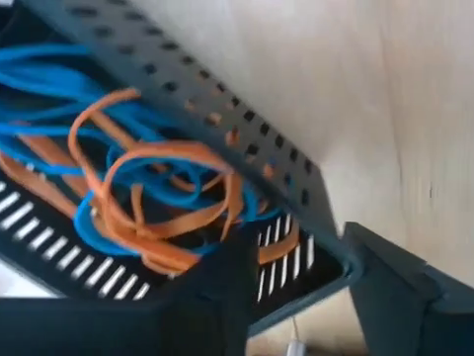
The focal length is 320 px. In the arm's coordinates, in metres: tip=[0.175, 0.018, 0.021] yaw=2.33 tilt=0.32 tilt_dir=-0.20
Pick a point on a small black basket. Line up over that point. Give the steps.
Small black basket: at (3, 217)
Spot straight below the gripper: (302, 228)
Offset right in the picture ≈ -0.124 m
Offset up in the picture ≈ -0.008 m, ignoring height (the point only appears above the landing spot because of the viewpoint)
Picture right, in the arm's axes = (cos(yaw), sin(yaw)) = (cos(2.33), sin(2.33)) = (-0.688, 0.725)
Picture up, in the arm's axes = (-sin(yaw), cos(yaw)) = (-0.725, -0.688)
Move = offset right × picture right + offset up × picture up = -0.124 × (-0.688, 0.725) + (-0.008) × (-0.725, -0.688) = (0.091, -0.084) m
Target = tip + move = (0.175, 0.018) + (0.091, -0.084) = (0.266, -0.066) m
Length of the move = √(0.091² + (-0.084)²) = 0.124 m
Lined up already (within 0.02 m)? 0.124 ≥ 0.02, so no
